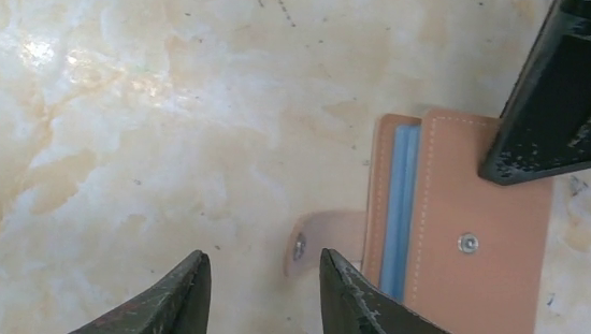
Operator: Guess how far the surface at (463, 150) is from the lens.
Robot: I'd say 19.5 centimetres.
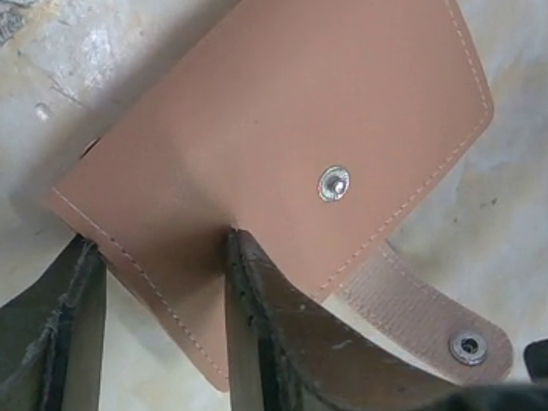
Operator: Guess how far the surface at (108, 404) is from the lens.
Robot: I'd say 16.7 centimetres.
